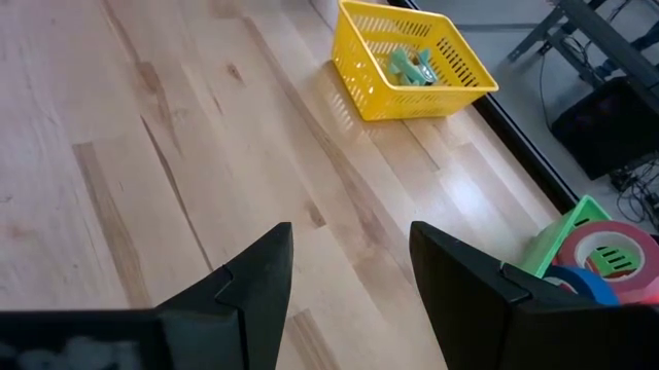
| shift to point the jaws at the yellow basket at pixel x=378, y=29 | right by 4.3 cm / up by 8.4 cm |
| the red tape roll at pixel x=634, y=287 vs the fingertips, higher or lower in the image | lower |
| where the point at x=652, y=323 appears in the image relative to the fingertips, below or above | below |
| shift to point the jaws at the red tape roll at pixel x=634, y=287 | right by 21.2 cm / down by 9.9 cm |
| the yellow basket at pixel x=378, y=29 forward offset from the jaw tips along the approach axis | 29.0 cm |
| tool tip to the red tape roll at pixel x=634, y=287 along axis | 10.3 cm |
